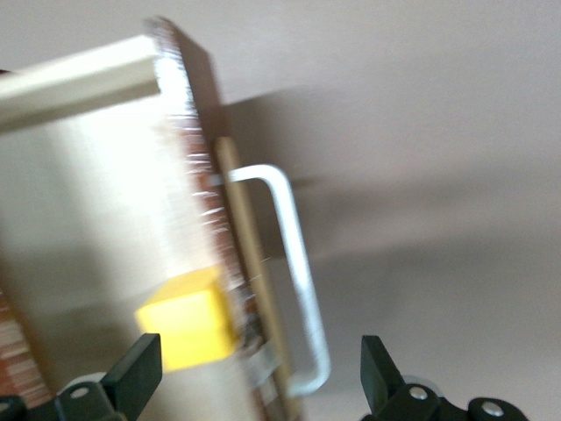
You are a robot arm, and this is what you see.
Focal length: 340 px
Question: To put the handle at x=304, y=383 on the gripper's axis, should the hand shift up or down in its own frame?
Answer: down

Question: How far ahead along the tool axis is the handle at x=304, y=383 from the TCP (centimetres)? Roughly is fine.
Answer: approximately 7 centimetres

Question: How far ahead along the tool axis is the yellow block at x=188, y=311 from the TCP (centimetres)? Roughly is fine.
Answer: approximately 5 centimetres

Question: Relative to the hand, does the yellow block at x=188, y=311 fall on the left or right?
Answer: left

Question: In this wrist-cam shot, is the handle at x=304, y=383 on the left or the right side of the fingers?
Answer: right

